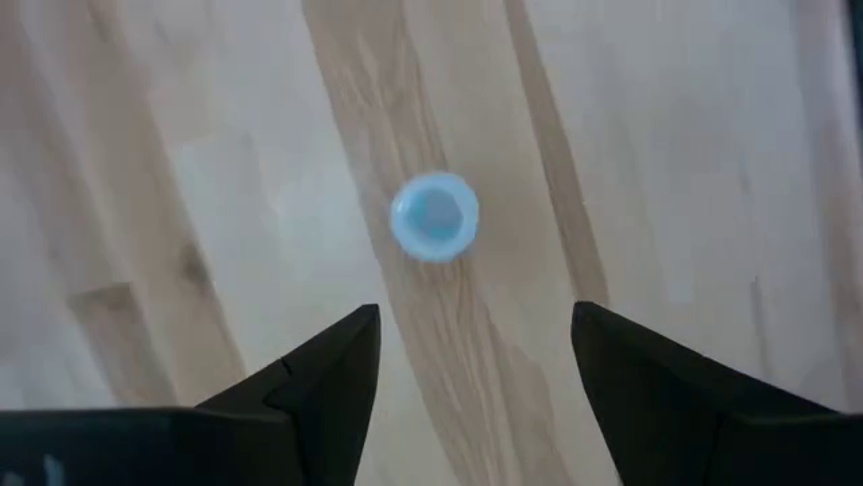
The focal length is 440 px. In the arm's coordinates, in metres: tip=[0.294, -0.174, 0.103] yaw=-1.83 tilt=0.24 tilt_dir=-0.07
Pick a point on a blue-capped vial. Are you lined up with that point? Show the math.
Blue-capped vial: pixel (434, 213)
Spot straight below the gripper: (466, 260)
Offset right in the image ≈ -0.013 m
Offset up in the image ≈ 0.026 m
Image right, in the arm's axes = (cos(yaw), sin(yaw)) = (cos(-1.83), sin(-1.83)) = (-0.256, -0.967)
Image up, in the arm's axes = (-sin(yaw), cos(yaw)) = (0.967, -0.256)
Move = offset right × image right + offset up × image up = -0.013 × (-0.256, -0.967) + 0.026 × (0.967, -0.256) = (0.028, 0.006) m
New position = tip + move = (0.294, -0.174) + (0.028, 0.006) = (0.322, -0.168) m
Distance to move = √(0.028² + 0.006²) = 0.029 m
Lined up (within 0.02 m)? 0.029 ≥ 0.02, so no
